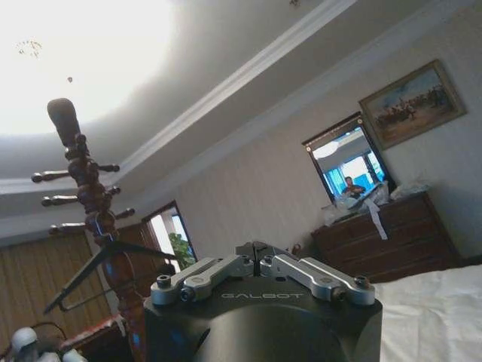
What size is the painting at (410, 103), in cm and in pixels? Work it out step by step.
Real size ≈ 60.1 cm
Edges: (399, 80), (425, 131)
Size in pixels = √((425 - 399)² + (131 - 80)²) = 57 px
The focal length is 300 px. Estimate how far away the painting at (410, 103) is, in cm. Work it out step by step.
Distance from the camera = focal length × real size / size in pixels = 300 × 60.1 / 57 = 316.3 cm
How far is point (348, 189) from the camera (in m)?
3.409
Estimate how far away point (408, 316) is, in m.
1.102
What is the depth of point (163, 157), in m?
3.995
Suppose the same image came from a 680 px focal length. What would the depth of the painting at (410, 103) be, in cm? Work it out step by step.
Distance from the camera = focal length × real size / size in pixels = 680 × 60.1 / 57 = 717.0 cm
